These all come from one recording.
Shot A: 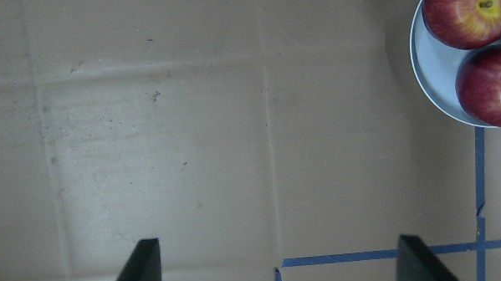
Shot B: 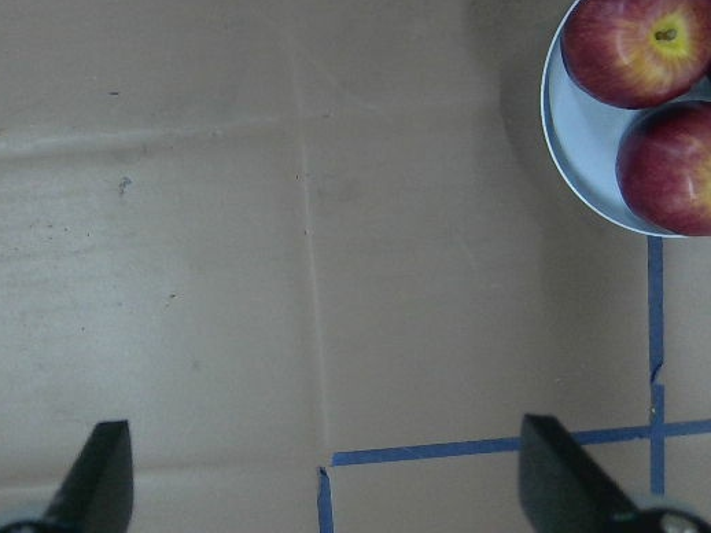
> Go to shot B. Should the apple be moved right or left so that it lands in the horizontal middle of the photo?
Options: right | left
left
